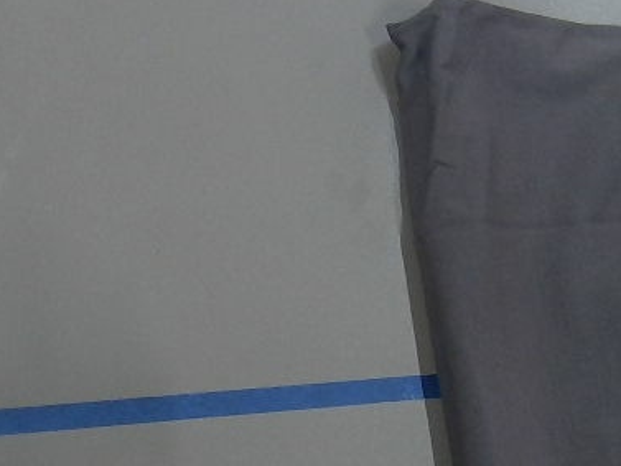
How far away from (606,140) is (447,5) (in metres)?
0.099

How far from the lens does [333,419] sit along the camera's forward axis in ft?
0.991

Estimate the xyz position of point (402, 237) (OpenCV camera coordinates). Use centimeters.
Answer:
(4.0, 0.2, 33.4)

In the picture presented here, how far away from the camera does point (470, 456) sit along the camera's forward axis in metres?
0.301

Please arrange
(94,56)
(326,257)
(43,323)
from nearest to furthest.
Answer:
1. (43,323)
2. (326,257)
3. (94,56)

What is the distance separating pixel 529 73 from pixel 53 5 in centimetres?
22.2

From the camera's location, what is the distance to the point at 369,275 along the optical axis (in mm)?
326

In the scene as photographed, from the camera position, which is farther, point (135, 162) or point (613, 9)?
point (613, 9)

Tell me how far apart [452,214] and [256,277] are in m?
0.091

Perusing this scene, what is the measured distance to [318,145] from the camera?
1.133 feet

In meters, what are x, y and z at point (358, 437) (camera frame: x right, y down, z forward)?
(0.019, 0.081, 0.300)

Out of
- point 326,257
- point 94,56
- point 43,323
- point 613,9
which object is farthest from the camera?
point 613,9

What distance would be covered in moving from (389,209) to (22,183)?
156 millimetres

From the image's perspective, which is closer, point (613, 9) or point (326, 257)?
point (326, 257)

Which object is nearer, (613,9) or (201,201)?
(201,201)

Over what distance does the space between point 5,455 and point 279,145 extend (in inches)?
6.67

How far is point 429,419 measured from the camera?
306 millimetres

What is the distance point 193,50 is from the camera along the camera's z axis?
35.5cm

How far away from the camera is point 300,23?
1.203 ft

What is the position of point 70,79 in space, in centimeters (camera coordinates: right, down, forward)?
(-10.6, -6.7, 34.2)

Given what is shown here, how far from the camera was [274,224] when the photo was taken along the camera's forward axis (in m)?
0.329

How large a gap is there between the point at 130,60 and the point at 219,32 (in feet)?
0.141

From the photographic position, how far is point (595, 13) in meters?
0.389
